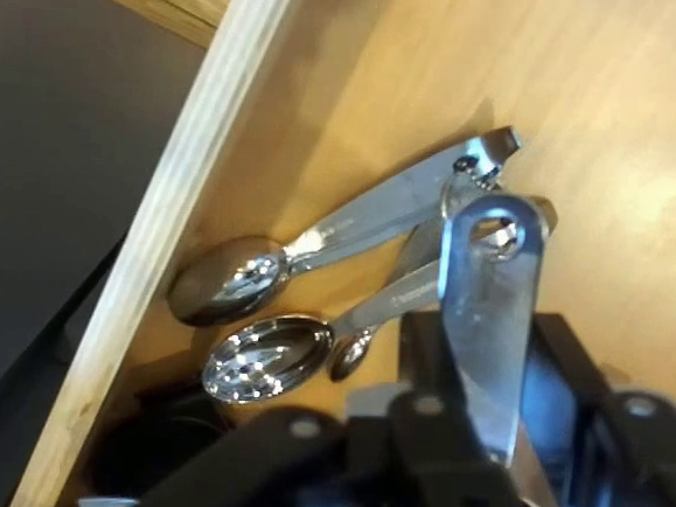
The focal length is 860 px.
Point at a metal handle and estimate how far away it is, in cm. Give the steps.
Location: (396, 205)
Endpoints: (289, 265), (518, 138)
Size in the image = sqrt((518 - 289)^2 + (265 - 138)^2) = 262 px
Actual size: about 9.1 cm
Depth = focal length * actual size / size in the image = 860 * 9.1 / 262 = 29.9 cm
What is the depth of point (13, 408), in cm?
32.5
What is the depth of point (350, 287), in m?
0.315
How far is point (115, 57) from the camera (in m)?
0.730
